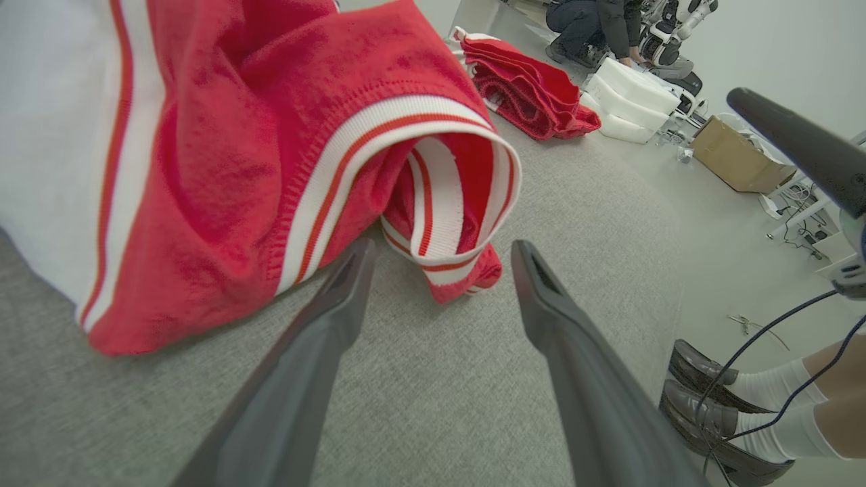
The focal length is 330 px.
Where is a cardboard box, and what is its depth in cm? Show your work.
Pixel: (733, 153)
Edge pixels: (696, 135), (777, 186)
Apparent size = √((777 − 696)² + (186 − 135)²) = 96 px
Actual size ≈ 59.1 cm
Distance from the camera = focal length × actual size ÷ apparent size = 330 × 59.1 ÷ 96 = 203.2 cm
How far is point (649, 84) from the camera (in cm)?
168.2
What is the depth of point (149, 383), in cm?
9.9
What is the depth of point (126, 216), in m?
0.097
